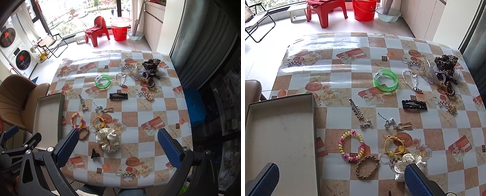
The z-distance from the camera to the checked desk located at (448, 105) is 446 mm.
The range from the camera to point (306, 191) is 275 mm.
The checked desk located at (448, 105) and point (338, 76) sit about 371 mm from each other.
